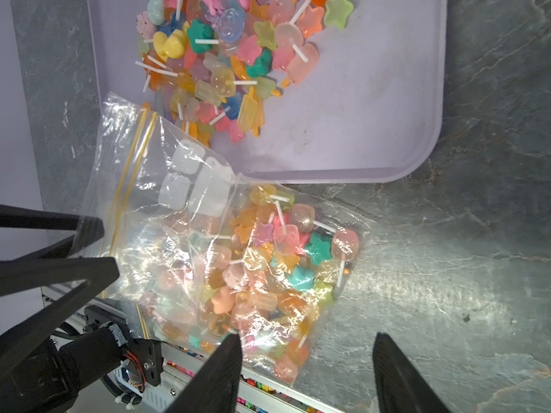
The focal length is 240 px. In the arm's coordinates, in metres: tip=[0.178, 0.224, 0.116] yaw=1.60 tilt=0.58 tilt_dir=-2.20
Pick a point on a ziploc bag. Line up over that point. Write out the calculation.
Ziploc bag: pixel (265, 275)
Going straight down, the gripper lands at: (368, 267)
Offset right in the image ≈ -0.081 m
Offset up in the image ≈ -0.014 m
Image right, in the arm's axes = (cos(yaw), sin(yaw)) = (cos(1.60), sin(1.60)) = (-0.029, 1.000)
Image up, in the arm's axes = (-sin(yaw), cos(yaw)) = (-1.000, -0.029)
Move = offset right * image right + offset up * image up = -0.081 * (-0.029, 1.000) + (-0.014) * (-1.000, -0.029) = (0.016, -0.081) m
New position = tip + move = (0.178, 0.224) + (0.016, -0.081) = (0.194, 0.143) m
Distance to move = sqrt(0.016^2 + (-0.081)^2) = 0.083 m
Lined up before the move (within 0.02 m)? 0.083 >= 0.02, so no
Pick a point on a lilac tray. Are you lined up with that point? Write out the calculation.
Lilac tray: pixel (352, 127)
Going straight down, the gripper lands at: (368, 267)
Offset right in the image ≈ -0.014 m
Offset up in the image ≈ 0.098 m
Image right, in the arm's axes = (cos(yaw), sin(yaw)) = (cos(1.60), sin(1.60)) = (-0.029, 1.000)
Image up, in the arm's axes = (-sin(yaw), cos(yaw)) = (-1.000, -0.029)
Move = offset right * image right + offset up * image up = -0.014 * (-0.029, 1.000) + 0.098 * (-1.000, -0.029) = (-0.098, -0.017) m
New position = tip + move = (0.178, 0.224) + (-0.098, -0.017) = (0.080, 0.207) m
Distance to move = sqrt((-0.098)^2 + (-0.017)^2) = 0.099 m
Lined up (within 0.02 m)? 0.099 >= 0.02, so no
